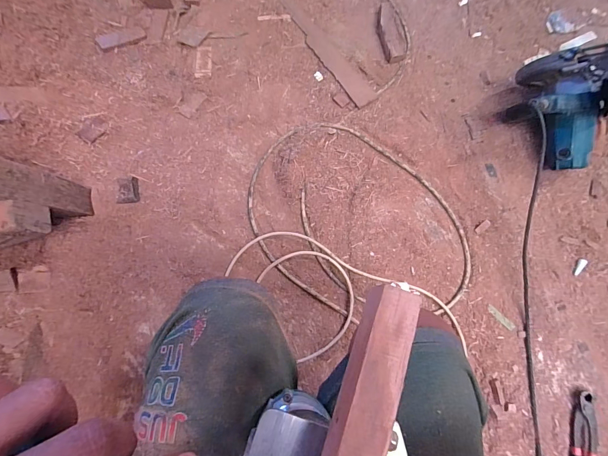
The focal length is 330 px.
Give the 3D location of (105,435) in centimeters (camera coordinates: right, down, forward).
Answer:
(-8.1, 8.5, 13.9)

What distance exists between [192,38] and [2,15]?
15.13 inches

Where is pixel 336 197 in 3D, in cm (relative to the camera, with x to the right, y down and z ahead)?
(7.1, -6.7, 71.6)

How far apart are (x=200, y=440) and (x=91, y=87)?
804 millimetres

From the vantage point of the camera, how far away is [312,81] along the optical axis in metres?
0.805

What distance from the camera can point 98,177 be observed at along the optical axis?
0.704 metres

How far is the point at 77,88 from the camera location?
0.760m

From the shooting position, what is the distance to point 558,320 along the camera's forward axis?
0.644m

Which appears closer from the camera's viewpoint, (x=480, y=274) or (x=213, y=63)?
(x=480, y=274)

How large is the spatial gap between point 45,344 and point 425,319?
723 mm

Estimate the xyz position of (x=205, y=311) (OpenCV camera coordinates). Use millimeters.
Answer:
(-98, 84, 334)

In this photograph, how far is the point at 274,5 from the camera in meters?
0.888

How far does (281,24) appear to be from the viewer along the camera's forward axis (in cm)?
86.6

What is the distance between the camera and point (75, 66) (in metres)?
0.772

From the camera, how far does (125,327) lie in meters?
0.661

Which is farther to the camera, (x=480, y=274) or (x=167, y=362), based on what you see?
(x=480, y=274)

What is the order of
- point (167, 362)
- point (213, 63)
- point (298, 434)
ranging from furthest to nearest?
point (213, 63) → point (167, 362) → point (298, 434)

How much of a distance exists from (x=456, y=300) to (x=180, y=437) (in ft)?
1.798

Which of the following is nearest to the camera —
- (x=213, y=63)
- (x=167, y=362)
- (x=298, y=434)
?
(x=298, y=434)

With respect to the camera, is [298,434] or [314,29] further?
[314,29]

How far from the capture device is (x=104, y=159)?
0.725 m

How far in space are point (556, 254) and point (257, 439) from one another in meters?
0.763

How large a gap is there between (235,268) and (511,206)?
0.603 metres
